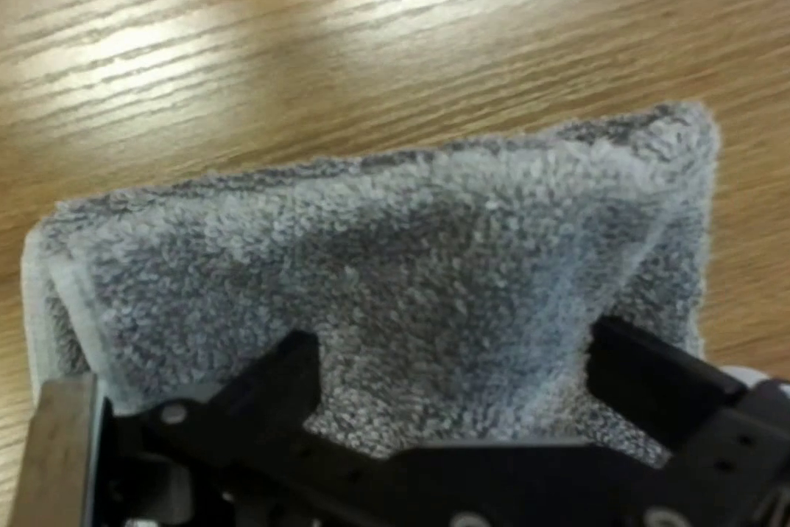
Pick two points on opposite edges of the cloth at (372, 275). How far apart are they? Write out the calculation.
Real size ≈ 20.2 cm
Opposite edges: (21, 267), (705, 283)
Size in the image = √((705 - 21)² + (283 - 267)²) = 684 px
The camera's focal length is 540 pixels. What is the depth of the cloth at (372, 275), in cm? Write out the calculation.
Distance = focal length × real size / size in the image = 540 × 20.2 / 684 = 15.9 cm
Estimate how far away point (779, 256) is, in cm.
17.1
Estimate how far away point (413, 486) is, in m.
0.075
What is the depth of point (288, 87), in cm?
15.6
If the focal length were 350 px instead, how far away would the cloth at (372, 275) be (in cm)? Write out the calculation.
Distance = focal length × real size / size in the image = 350 × 20.2 / 684 = 10.3 cm
